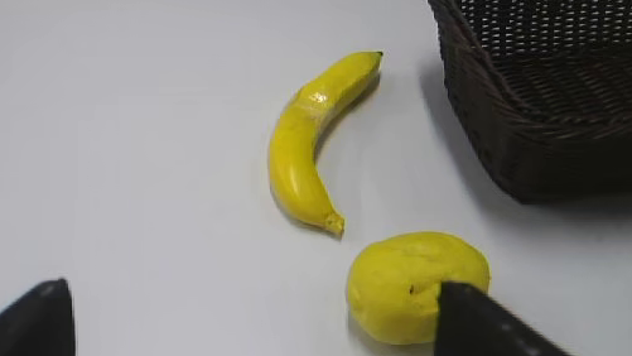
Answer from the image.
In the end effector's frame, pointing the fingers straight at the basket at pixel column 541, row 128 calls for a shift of 0.180 meters right and 0.042 meters down.
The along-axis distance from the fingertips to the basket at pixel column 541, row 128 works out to 0.266 meters.
